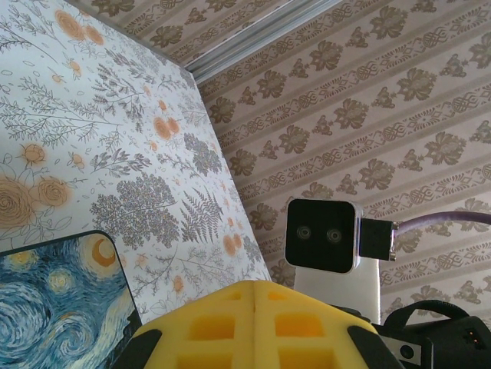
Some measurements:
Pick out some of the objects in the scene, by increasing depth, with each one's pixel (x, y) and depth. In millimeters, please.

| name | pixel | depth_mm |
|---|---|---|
| starry night mouse pad | [68, 302] | 177 |
| black plastic device | [462, 340] | 188 |

